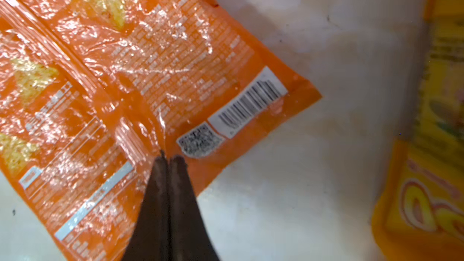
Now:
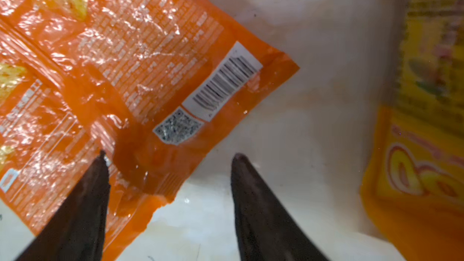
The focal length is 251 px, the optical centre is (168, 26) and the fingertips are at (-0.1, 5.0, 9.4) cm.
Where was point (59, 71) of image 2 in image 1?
[90, 76]
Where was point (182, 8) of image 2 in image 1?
[218, 29]
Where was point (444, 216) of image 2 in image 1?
[454, 254]
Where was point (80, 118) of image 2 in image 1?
[106, 123]
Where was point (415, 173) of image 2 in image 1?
[431, 210]
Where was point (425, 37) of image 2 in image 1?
[448, 80]
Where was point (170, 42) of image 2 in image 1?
[203, 60]
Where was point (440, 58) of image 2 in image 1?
[463, 102]
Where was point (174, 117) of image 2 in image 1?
[198, 131]
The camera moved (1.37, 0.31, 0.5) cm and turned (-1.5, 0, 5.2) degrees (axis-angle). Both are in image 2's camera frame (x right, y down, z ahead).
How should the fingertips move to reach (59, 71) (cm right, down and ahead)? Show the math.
In image 1: (90, 76)
Lens distortion: small
Without the rotation = (90, 76) rotated by (1.5, 0, -5.2) degrees = (95, 76)
Shift in x = 95 − 59 = 36 px
Pixels from centre = 95 − 168 = -73 px
Depth = (focal length × move right − pixels from centre × move ahead) ÷ shift = (251 × 1.37 − (-73) × 0.5) ÷ 36 = (343.87 − (-36.5)) ÷ 36 = 380.37 ÷ 36 = 10.6 cm
Right of the camera = (x − centre x) × depth ÷ focal length = (59 − 168) × 10.6 ÷ 251 = -4.6 cm
Down from the camera = (y − centre y) × depth ÷ focal length = (71 − 26) × 10.6 ÷ 251 = 1.9 cm
From the fingertips = (right, down, depth) − fingertips = (-4.6, 1.9, 10.6) − (-0.1, 5.0, 9.4) = (-4.5, -3.1, 1.2) cm
Is that point where the fingertips would close? no
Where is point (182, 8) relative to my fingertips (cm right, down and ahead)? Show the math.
In image 1: (218, 29)
Lens distortion: small
Without the rotation = (218, 29) rotated by (1.5, 0, -5.2) degrees = (218, 18)
Shift in x = 218 − 182 = 36 px
Pixels from centre = 218 − 168 = 50 px
Depth = (focal length × move right − pixels from centre × move ahead) ÷ shift = (251 × 1.37 − 50 × 0.5) ÷ 36 = (343.87 − 25) ÷ 36 = 318.87 ÷ 36 = 8.9 cm
Right of the camera = (x − centre x) × depth ÷ focal length = (182 − 168) × 8.9 ÷ 251 = 0.5 cm
Down from the camera = (y − centre y) × depth ÷ focal length = (8 − 26) × 8.9 ÷ 251 = -0.6 cm
From the fingertips = (right, down, depth) − fingertips = (0.5, -0.6, 8.9) − (-0.1, 5.0, 9.4) = (0.6, -5.6, -0.5) cm
Is that point where the fingertips would close? no
